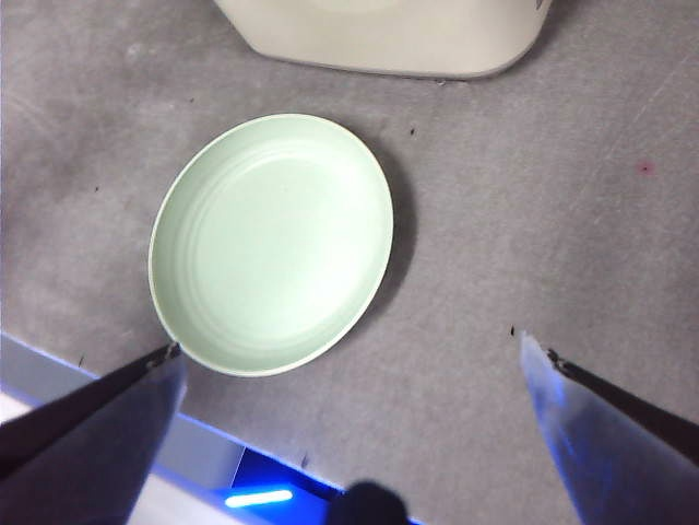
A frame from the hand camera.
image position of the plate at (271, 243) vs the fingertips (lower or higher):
higher
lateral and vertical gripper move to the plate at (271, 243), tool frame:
left 0.066 metres / down 0.052 metres
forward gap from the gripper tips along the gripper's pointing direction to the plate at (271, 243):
0.242 metres
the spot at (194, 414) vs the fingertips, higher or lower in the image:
lower
